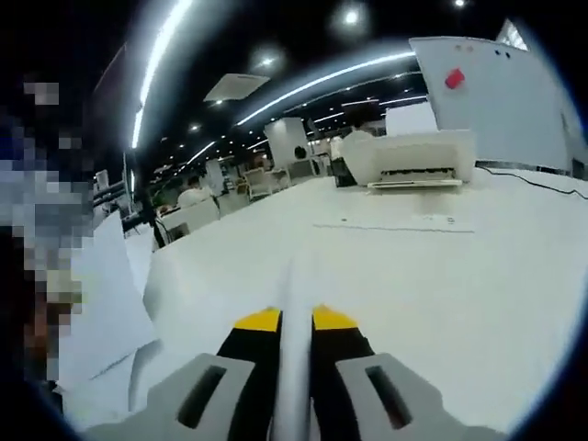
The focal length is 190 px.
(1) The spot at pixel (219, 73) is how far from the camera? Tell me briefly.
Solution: Roughly 2.12 m.
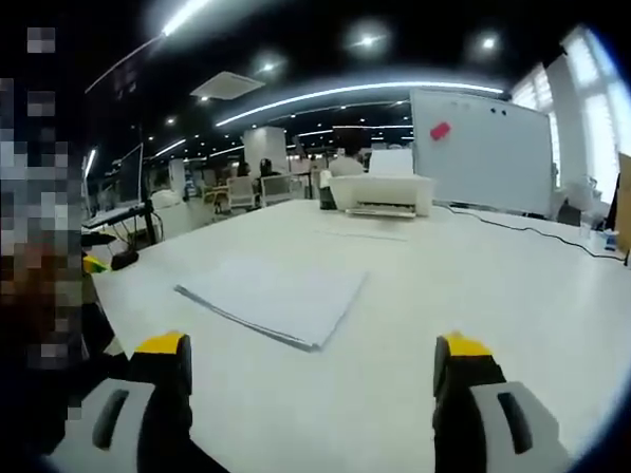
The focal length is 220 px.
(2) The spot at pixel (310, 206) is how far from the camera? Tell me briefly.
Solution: Roughly 1.09 m.
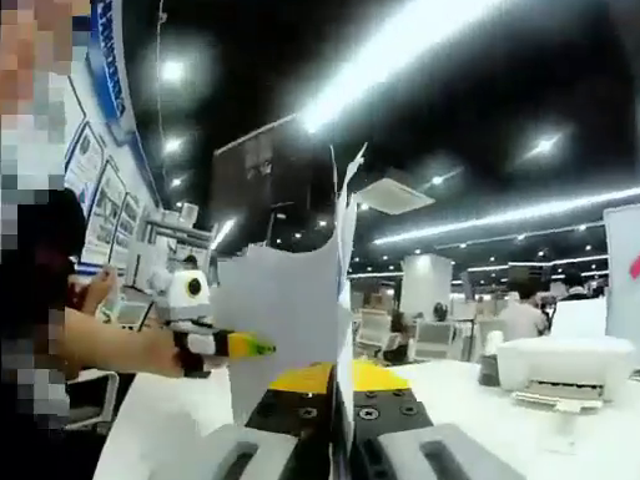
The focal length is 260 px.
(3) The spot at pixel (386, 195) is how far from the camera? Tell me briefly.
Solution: Roughly 3.36 m.
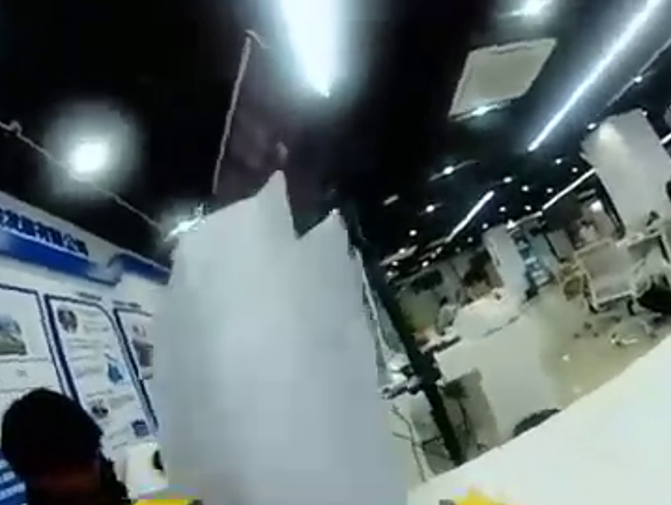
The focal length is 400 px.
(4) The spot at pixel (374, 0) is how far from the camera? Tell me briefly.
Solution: Roughly 2.05 m.
